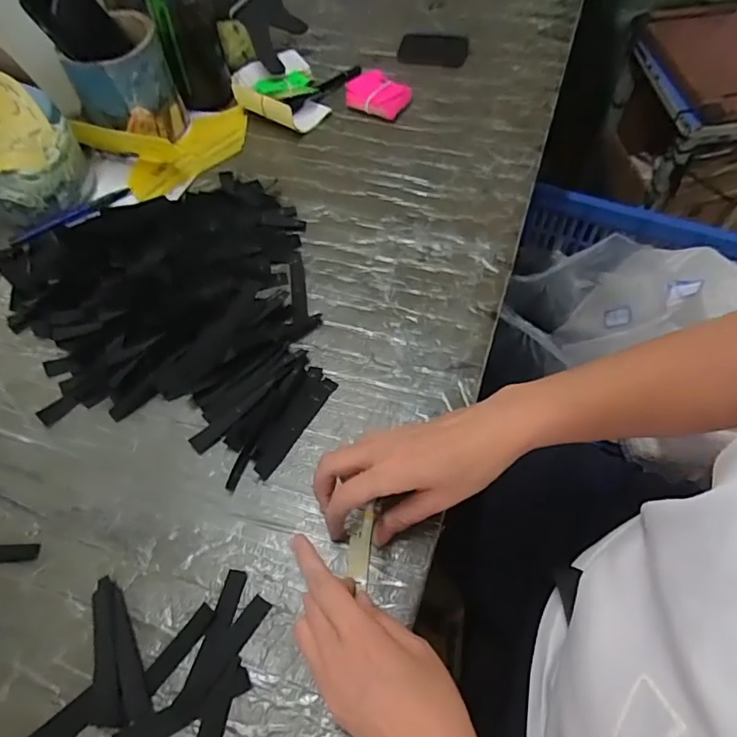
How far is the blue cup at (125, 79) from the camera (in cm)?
59.5
